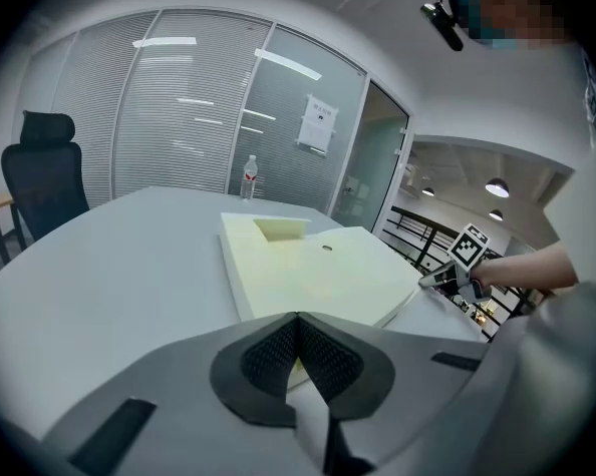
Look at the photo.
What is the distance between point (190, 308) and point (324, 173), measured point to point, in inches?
61.4 inches
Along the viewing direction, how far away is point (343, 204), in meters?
1.848 meters
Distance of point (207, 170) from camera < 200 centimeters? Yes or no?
yes
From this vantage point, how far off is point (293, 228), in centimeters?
39.6 centimeters
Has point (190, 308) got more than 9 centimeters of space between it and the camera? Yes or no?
yes
